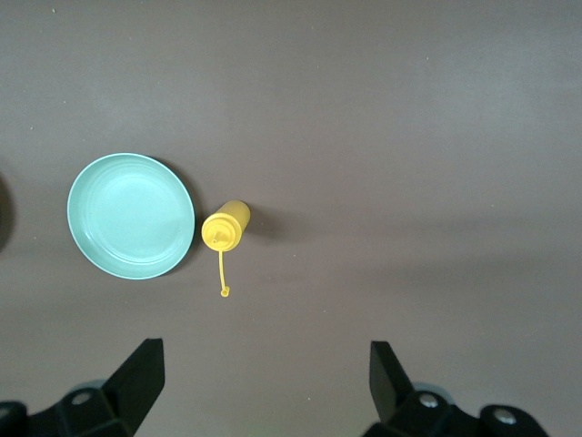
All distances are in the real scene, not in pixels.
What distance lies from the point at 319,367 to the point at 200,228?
0.32m

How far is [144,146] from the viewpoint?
541 millimetres

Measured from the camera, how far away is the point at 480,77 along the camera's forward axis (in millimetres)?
509

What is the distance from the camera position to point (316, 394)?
0.63 metres

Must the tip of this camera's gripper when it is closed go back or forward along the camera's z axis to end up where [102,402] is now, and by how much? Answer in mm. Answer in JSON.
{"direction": "back", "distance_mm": 57}

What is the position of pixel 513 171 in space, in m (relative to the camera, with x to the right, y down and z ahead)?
(0.337, -0.074, 0.535)

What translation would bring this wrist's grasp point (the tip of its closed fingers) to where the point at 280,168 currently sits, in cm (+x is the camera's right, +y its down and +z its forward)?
(-0.9, -13.8, 37.8)

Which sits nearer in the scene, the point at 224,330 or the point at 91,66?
the point at 91,66

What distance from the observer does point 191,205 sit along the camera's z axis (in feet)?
1.74

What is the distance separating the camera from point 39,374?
2.069 feet

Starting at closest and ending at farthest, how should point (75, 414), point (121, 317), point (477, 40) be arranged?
1. point (75, 414)
2. point (477, 40)
3. point (121, 317)

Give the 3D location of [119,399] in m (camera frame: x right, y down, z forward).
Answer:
(-0.056, 0.058, 0.113)

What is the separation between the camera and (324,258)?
1.870ft

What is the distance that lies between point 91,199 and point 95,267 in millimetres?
117

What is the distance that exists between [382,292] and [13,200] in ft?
2.04

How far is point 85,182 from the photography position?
53.7 cm

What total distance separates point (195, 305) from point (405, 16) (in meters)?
0.55

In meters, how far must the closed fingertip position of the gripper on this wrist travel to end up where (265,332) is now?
0.46

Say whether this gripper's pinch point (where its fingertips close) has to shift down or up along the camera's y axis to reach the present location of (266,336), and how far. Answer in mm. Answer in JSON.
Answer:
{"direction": "down", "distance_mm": 140}

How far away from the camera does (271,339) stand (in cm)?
60.4

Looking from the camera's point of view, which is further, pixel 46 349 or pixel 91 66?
pixel 46 349

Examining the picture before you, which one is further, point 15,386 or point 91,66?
point 15,386

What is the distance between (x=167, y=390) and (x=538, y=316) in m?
0.66

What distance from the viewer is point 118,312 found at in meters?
0.60

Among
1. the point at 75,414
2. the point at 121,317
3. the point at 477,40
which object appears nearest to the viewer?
the point at 75,414

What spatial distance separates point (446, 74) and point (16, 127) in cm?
65.8

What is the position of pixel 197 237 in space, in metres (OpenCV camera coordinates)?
(-0.155, 0.028, 0.569)
